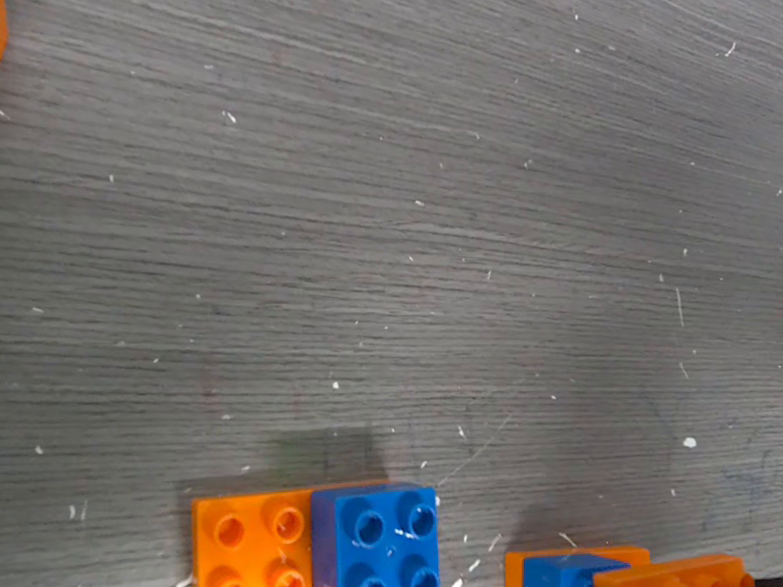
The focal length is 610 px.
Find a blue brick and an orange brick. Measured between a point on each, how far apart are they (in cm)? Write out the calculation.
Blue brick: at (378, 562), depth ≈ 16.4 cm
Orange brick: at (250, 532), depth ≈ 16.8 cm
Gap in the image plane ≈ 3.6 cm
Depth gap = 16.8 - 16.4 = 0.4 cm
Straight-line distance = √(gap in the image plane² + depth gap²) = √(3.6² + 0.4²) = 3.6 cm
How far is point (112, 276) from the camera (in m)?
0.169
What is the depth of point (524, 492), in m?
0.226
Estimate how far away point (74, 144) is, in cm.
16.7
